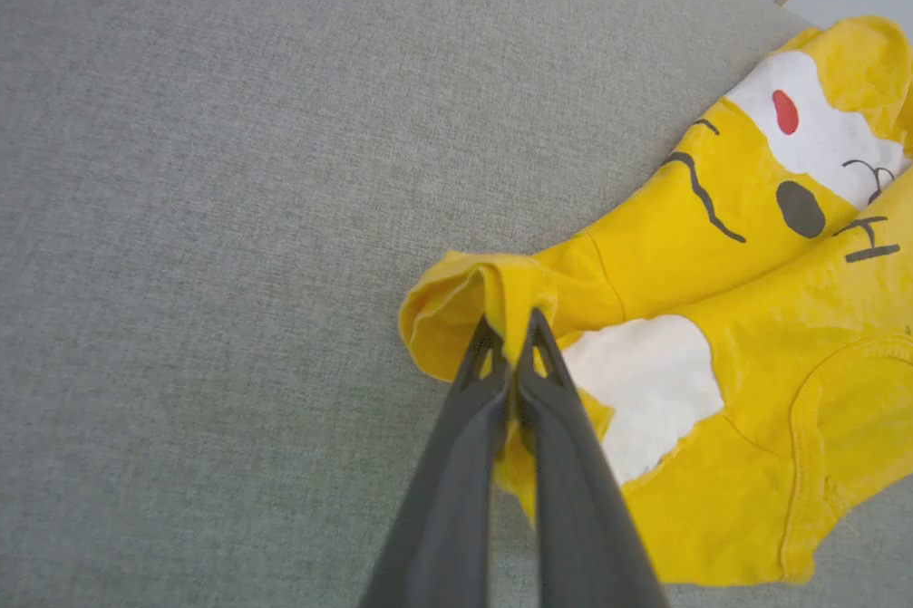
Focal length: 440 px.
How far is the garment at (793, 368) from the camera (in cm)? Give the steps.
True span ≈ 17.1 cm
Endpoints: (665, 161), (872, 495)
Apparent span = sqrt((872 - 665)^2 + (495 - 161)^2) = 393 px
Distance = focal length * true span / apparent span = 440 * 17.1 / 393 = 19.1 cm
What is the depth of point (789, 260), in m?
0.21
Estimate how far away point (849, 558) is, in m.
0.17
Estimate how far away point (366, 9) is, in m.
0.19
